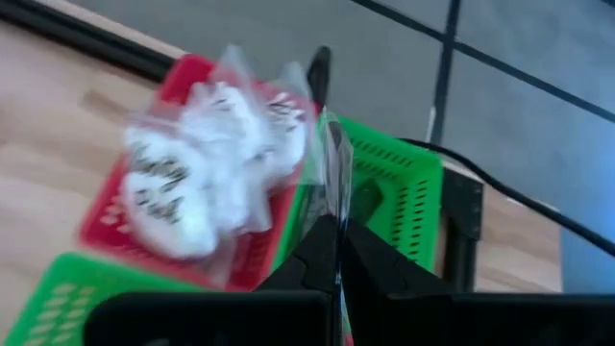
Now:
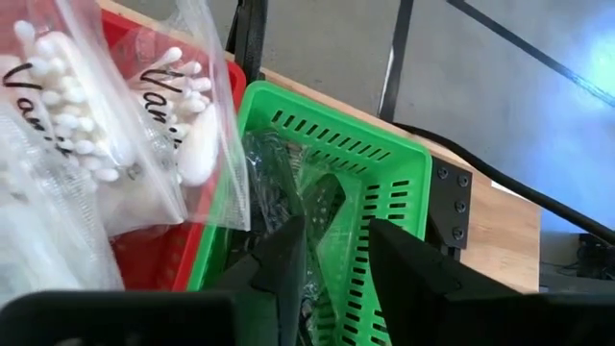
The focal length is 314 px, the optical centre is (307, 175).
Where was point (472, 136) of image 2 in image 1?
[523, 188]
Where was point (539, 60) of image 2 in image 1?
[593, 112]
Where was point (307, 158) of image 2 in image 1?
[356, 166]
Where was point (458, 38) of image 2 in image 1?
[500, 95]
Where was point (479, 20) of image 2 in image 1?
[521, 77]
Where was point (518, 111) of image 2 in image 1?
[574, 163]
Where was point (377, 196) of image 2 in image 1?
[406, 195]
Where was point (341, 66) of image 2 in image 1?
[385, 123]
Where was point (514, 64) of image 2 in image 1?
[564, 117]
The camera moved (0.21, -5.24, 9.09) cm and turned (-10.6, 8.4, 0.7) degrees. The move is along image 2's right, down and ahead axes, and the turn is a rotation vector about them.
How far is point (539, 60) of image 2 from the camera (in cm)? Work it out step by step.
Match in image 1: (593, 112)
Lens distortion: small
Corrected for the turn = (593, 112) rotated by (10.6, -8.4, -0.7) degrees = (529, 56)
Parallax in x = 529 - 539 = -10 px
Pixels from centre = 529 - 307 = 222 px
Depth = (focal length * move right - pixels from centre * move ahead) / parallax = (314 * 0.21 - 222 * 9.09) / (-10) = (65.94 - 2017.98) / (-10) = -1952.04 / (-10) = 195.2 cm
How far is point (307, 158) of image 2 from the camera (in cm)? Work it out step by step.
Match in image 1: (356, 166)
Lens distortion: small
Corrected for the turn = (356, 166) rotated by (10.6, -8.4, -0.7) degrees = (310, 107)
Parallax in y = 107 - 158 = -51 px
Pixels from centre = 107 - 175 = -68 px
Depth = (focal length * move down - pixels from centre * move ahead) / parallax = (314 * (-5.24) - (-68) * 9.09) / (-51) = (-1645.36 - (-618.12)) / (-51) = -1027.24 / (-51) = 20.1 cm
